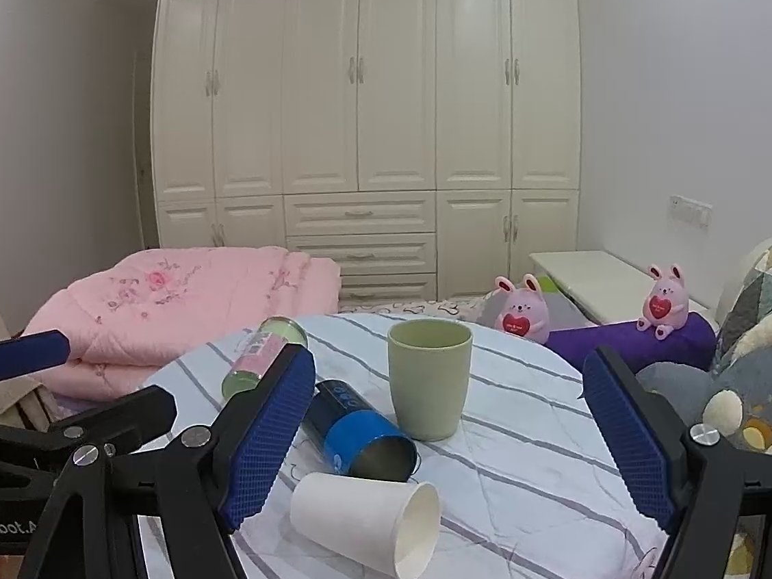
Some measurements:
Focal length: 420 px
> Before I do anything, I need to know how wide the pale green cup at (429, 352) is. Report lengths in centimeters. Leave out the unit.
7.2
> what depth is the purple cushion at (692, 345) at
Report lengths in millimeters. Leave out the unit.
825
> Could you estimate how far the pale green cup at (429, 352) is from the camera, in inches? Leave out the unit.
13.6
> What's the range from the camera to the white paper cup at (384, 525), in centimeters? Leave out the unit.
20.4
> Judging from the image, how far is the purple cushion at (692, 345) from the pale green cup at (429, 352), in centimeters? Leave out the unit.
76.1
